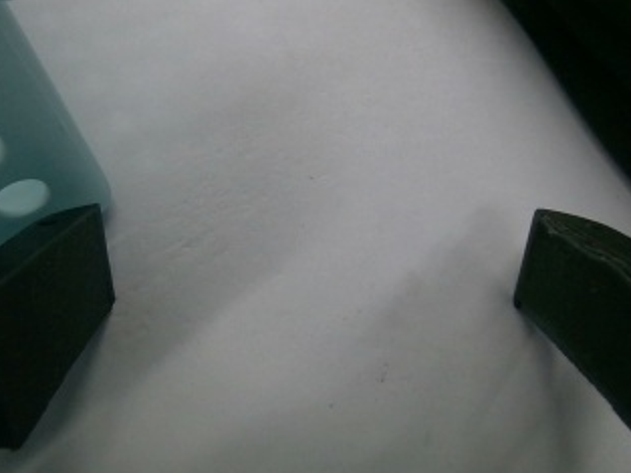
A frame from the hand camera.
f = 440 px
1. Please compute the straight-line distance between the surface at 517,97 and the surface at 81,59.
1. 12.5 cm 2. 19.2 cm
1
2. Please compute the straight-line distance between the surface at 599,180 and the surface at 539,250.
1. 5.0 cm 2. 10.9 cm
1
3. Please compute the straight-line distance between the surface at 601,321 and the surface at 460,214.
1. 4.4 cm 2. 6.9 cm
1
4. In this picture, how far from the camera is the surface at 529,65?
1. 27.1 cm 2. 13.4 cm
2
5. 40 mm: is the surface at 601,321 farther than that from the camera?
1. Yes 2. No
1
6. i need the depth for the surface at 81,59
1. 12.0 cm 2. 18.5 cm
1
